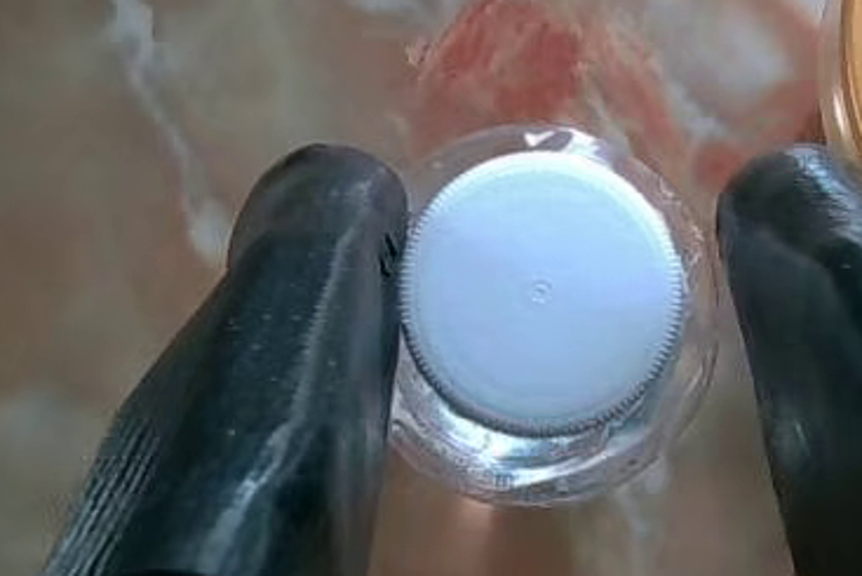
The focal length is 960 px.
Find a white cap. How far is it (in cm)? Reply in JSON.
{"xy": [543, 278], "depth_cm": 9.5}
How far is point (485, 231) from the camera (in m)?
0.10
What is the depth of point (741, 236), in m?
0.10
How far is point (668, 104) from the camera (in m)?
0.23
